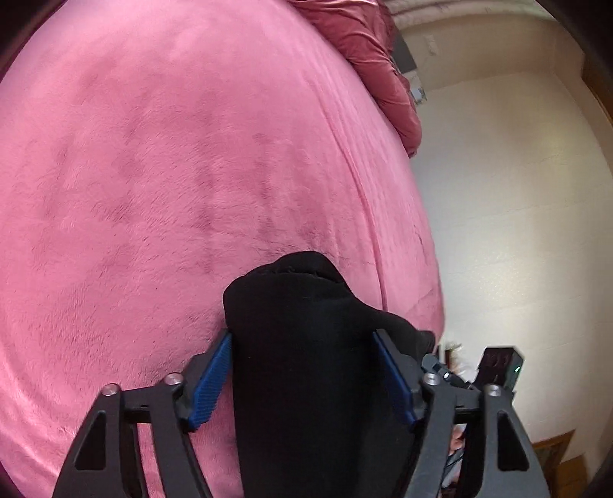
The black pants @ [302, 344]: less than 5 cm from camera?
no
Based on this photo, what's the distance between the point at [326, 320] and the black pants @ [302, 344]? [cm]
about 1.6 cm
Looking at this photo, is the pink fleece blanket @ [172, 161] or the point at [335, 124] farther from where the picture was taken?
the point at [335, 124]
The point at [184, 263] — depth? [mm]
about 109 mm
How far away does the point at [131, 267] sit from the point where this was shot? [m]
about 0.087 m
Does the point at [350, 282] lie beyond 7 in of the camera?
yes
